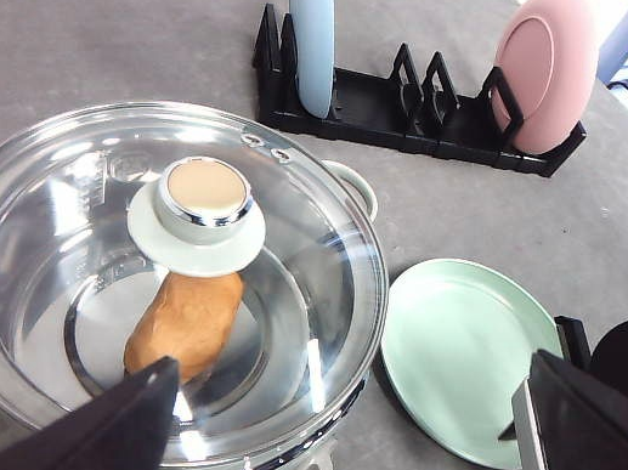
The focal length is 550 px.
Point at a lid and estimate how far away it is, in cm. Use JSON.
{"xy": [57, 283], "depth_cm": 37.2}
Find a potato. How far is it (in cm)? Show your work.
Location: (186, 323)
Edge pixels: (151, 303), (223, 346)
Size in the image = √((223 - 151)² + (346 - 303)²) = 84 px
True size ≈ 5.1 cm
Depth = focal length × true size / size in the image = 550 × 5.1 / 84 = 33.4 cm
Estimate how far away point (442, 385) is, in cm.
49.3
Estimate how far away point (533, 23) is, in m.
0.658
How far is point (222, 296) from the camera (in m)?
0.353
